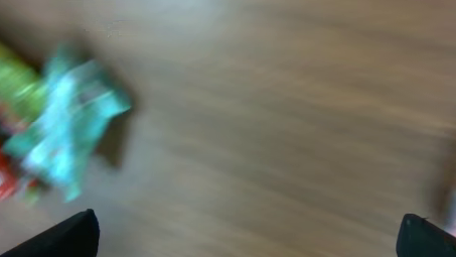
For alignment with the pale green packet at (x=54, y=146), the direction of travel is left.
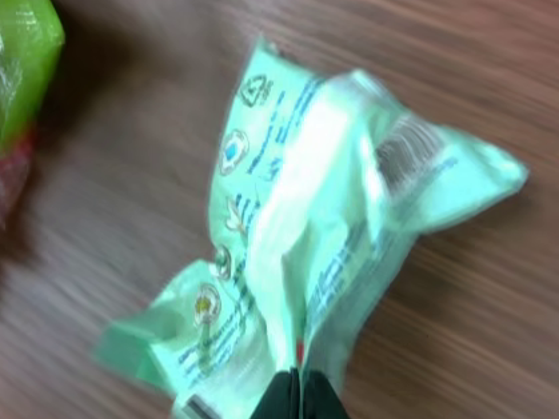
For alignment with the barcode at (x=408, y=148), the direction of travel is right.
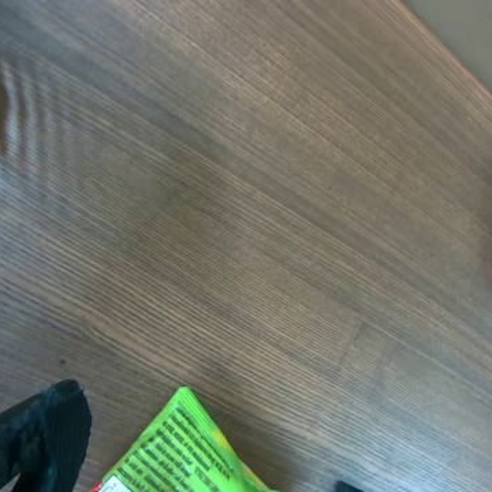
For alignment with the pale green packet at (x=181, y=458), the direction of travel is left.
